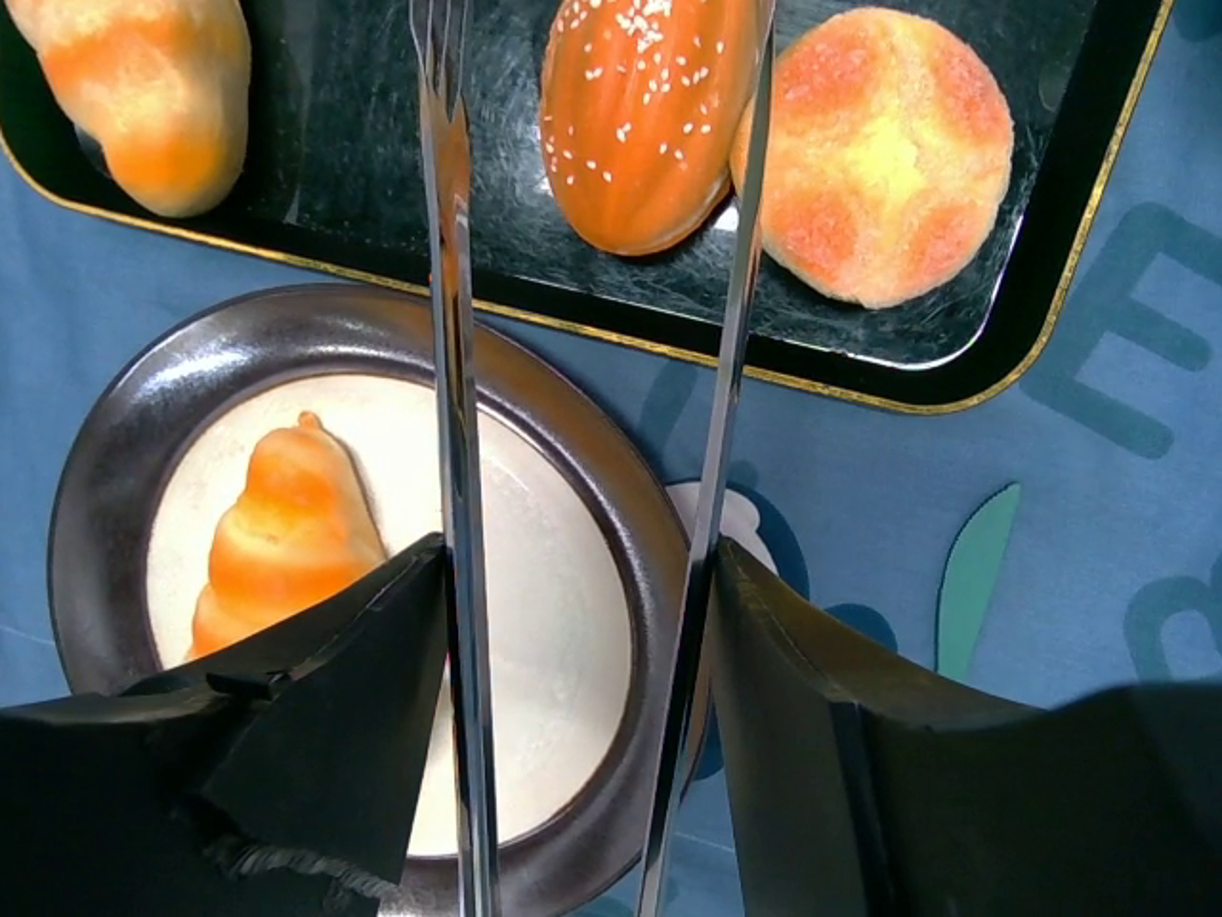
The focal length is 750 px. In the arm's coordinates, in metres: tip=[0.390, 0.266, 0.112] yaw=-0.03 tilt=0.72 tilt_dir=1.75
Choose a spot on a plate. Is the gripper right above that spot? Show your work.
Plate: pixel (587, 545)
Where the gripper would land: (629, 490)
Gap right in the picture: about -0.015 m
Gap up in the picture: about -0.020 m
Picture right, in the arm's axes = (cos(yaw), sin(yaw)) = (cos(-0.03), sin(-0.03)) = (1.000, -0.030)
Picture up, in the arm's axes = (-sin(yaw), cos(yaw)) = (0.030, 1.000)
Move = gap right * picture right + gap up * picture up = -0.015 * (1.000, -0.030) + (-0.020) * (0.030, 1.000) = (-0.016, -0.020) m
Goal = tip + move = (0.390, 0.266) + (-0.016, -0.020) = (0.374, 0.246) m
Distance to move = sqrt((-0.016)^2 + (-0.020)^2) = 0.026 m
Lined up (within 0.02 m)? 0.026 >= 0.02, so no
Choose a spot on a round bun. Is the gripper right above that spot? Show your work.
Round bun: pixel (892, 128)
Where the gripper would land: (629, 490)
Gap right in the picture: about 0.060 m
Gap up in the picture: about 0.089 m
Picture right, in the arm's axes = (cos(yaw), sin(yaw)) = (cos(-0.03), sin(-0.03)) = (1.000, -0.030)
Picture up, in the arm's axes = (-sin(yaw), cos(yaw)) = (0.030, 1.000)
Move = gap right * picture right + gap up * picture up = 0.060 * (1.000, -0.030) + 0.089 * (0.030, 1.000) = (0.063, 0.087) m
Goal = tip + move = (0.390, 0.266) + (0.063, 0.087) = (0.453, 0.353) m
Distance to move = sqrt(0.063^2 + 0.087^2) = 0.107 m
Lined up (within 0.02 m)? 0.107 >= 0.02, so no
